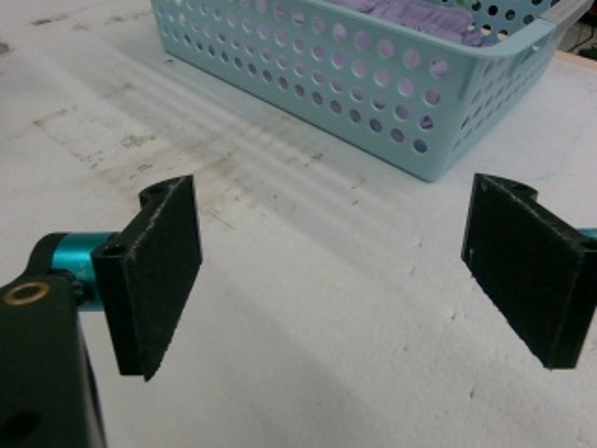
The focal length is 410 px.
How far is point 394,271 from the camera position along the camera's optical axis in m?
0.193

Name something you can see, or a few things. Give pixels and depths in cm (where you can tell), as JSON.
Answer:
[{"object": "basket", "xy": [372, 75], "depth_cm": 21.9}, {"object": "cloth", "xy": [413, 17]}]

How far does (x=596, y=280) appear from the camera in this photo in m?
0.073

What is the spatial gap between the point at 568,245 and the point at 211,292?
14.3 centimetres

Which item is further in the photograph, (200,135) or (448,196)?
(200,135)

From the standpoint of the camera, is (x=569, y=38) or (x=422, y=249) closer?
(x=422, y=249)

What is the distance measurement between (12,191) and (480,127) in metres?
0.276

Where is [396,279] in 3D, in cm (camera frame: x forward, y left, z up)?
(18.9, -4.6, -2.6)

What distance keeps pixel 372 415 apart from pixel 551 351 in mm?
84

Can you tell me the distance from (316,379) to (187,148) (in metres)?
0.167

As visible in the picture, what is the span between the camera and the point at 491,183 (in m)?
0.101

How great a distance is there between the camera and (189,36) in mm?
314

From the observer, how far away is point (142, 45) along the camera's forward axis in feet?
1.193

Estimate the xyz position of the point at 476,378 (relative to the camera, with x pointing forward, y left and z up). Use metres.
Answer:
(0.157, -0.069, -0.060)

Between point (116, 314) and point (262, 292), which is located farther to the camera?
point (262, 292)

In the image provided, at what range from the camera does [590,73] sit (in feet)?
1.128

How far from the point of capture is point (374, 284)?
187mm

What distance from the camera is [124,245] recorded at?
0.248 ft
